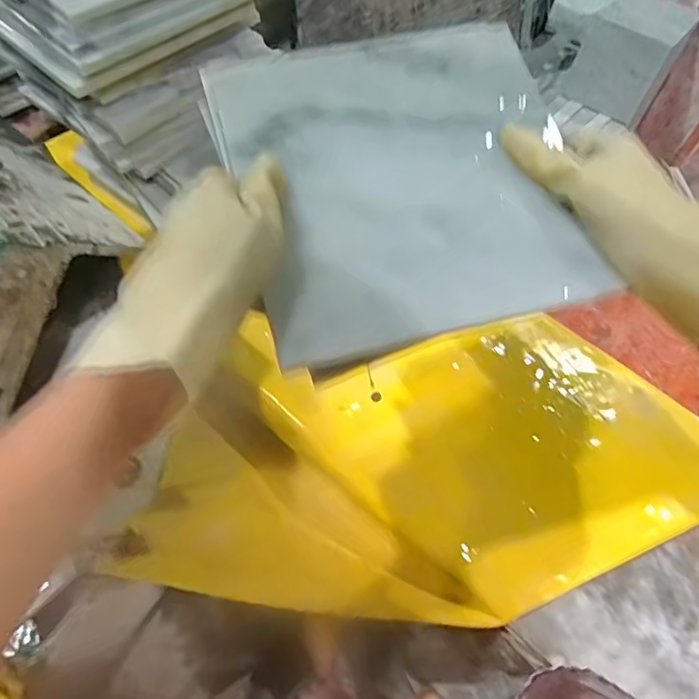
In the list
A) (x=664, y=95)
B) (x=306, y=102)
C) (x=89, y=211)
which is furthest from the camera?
(x=664, y=95)

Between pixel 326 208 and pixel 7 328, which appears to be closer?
pixel 326 208

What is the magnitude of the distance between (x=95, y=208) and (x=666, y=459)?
0.607 m

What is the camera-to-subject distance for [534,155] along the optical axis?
30.5 centimetres

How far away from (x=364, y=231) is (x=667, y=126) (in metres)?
1.617

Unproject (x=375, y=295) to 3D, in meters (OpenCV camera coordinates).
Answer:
(0.014, -0.029, 0.287)

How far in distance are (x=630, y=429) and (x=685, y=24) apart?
1.257 meters

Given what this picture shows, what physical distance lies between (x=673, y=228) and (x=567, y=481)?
34.0 cm

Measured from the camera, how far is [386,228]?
0.302m

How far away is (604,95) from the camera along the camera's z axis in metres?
1.347

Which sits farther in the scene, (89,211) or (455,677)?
(455,677)

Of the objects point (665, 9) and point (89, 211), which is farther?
point (665, 9)

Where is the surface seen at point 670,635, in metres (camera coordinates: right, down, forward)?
(0.284, 0.253, 0.476)

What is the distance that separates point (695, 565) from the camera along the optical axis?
50.8cm

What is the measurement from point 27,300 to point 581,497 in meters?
0.523

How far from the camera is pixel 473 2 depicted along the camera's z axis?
1504mm

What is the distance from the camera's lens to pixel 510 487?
55.5 centimetres

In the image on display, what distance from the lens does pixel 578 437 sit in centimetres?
56.2

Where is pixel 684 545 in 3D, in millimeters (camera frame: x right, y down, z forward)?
(323, 189, 516)

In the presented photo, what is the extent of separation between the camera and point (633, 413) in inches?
23.20

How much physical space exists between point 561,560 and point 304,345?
0.377m

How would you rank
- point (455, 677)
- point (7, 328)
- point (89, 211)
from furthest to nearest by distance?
point (455, 677), point (89, 211), point (7, 328)

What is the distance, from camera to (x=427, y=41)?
0.341m
